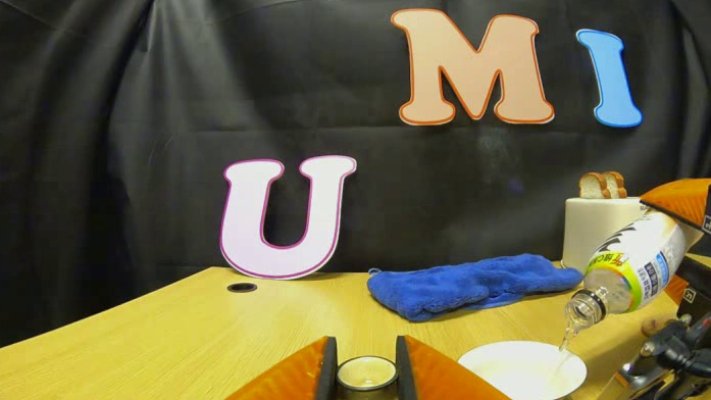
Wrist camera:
Weighing pixel (113,117) against pixel (265,335) for camera distance, the nearer is pixel (265,335).
Weighing pixel (616,344) against pixel (383,47) for camera distance, the nearer is pixel (616,344).
From pixel (616,344) to pixel (244,206) it is 27.1 in.
Pixel (265,335) and pixel (113,117) are 24.4 in apart.
By my estimate, pixel (510,137) is 24.5 in from the camera.
In this image, the depth of pixel (562,255) is roughly 24.0 in.
Between pixel (510,137) and pixel (383,47), the distance is 14.0 in.
